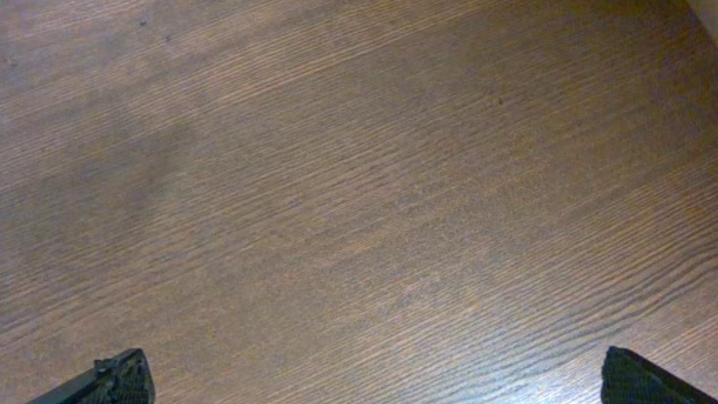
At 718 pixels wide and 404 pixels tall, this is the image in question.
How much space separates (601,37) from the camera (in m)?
0.376

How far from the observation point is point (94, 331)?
292mm

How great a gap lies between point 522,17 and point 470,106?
0.325 feet

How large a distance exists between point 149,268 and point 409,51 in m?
0.253

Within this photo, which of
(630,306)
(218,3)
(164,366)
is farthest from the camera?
(218,3)

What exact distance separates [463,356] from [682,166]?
236 millimetres

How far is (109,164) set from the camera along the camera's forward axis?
320mm

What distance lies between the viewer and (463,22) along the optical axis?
1.214 feet

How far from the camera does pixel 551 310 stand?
315mm

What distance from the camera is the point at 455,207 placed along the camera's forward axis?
0.329 metres

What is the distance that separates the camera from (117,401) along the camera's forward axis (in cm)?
8.5

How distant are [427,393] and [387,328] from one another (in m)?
0.050

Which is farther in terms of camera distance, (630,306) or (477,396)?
(630,306)

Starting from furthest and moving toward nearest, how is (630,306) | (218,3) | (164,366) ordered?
1. (218,3)
2. (630,306)
3. (164,366)

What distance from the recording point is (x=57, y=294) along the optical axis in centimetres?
29.6

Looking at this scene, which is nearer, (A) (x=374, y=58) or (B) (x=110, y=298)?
(B) (x=110, y=298)

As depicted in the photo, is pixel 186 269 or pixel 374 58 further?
pixel 374 58

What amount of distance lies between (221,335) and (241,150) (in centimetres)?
13.0

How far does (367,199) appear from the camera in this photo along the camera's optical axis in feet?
1.071

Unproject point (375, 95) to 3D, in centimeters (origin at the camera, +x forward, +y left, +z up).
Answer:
(34.8, -1.3, 8.2)

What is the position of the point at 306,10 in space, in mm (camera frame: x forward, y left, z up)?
(362, 42, 154)

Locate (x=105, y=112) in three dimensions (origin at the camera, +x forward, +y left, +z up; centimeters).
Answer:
(32.9, 18.5, 6.6)

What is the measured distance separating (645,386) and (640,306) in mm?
294
